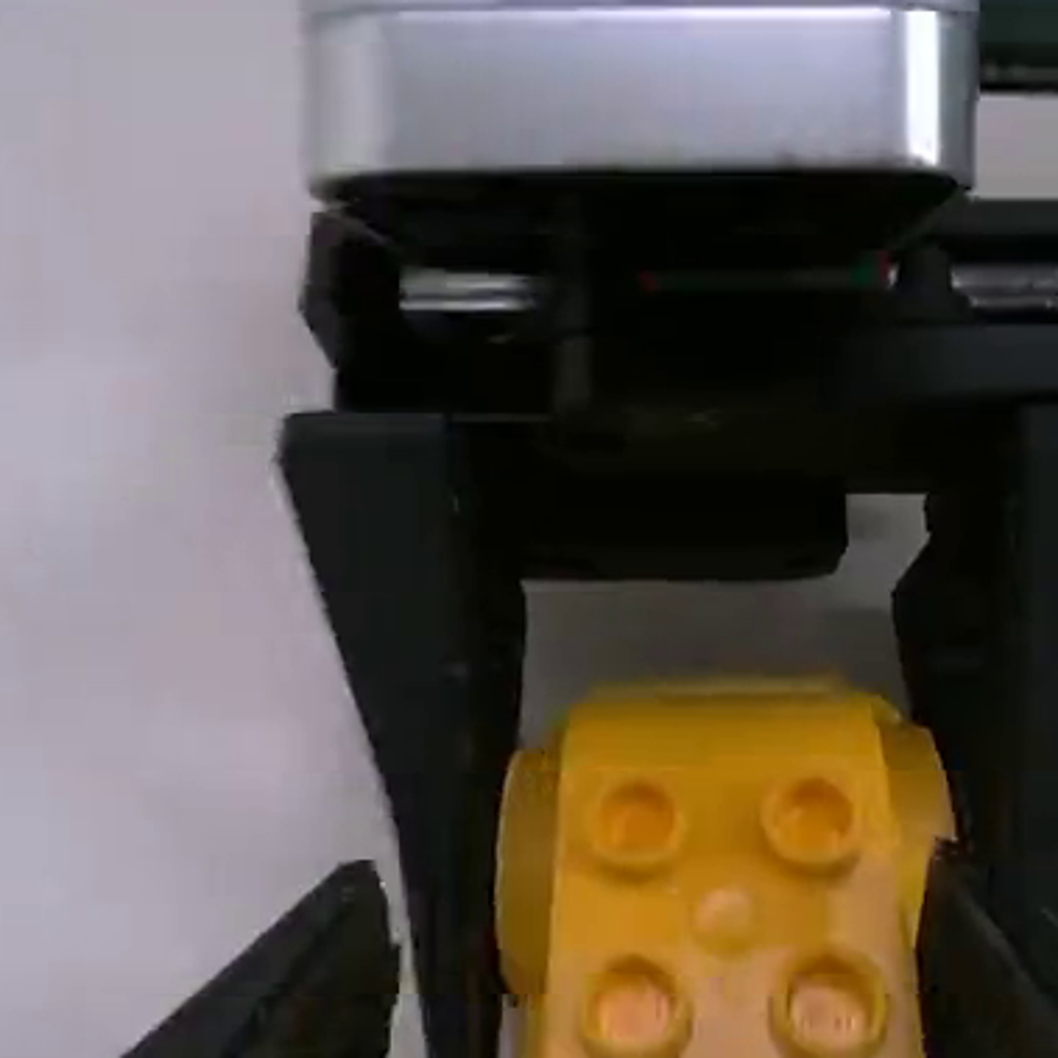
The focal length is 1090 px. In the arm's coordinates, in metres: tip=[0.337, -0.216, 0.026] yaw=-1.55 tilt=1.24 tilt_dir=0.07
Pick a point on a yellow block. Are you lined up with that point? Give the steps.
Yellow block: pixel (727, 905)
Spot straight below the gripper: (667, 955)
Error right in the image ≈ 0.006 m
Error up in the image ≈ 0.005 m
Image right, in the arm's axes = (cos(yaw), sin(yaw)) = (cos(-1.55), sin(-1.55)) = (0.021, -1.000)
Image up, in the arm's axes = (-sin(yaw), cos(yaw)) = (1.000, 0.021)
Move = error right * image right + error up * image up = 0.006 * (0.021, -1.000) + 0.005 * (1.000, 0.021) = (0.005, -0.006) m
Goal = tip + move = (0.337, -0.216) + (0.005, -0.006) = (0.342, -0.222) m
Length of the move = sqrt(0.005^2 + (-0.006)^2) = 0.008 m
Lined up (within 0.02 m)? 0.008 < 0.02, so yes
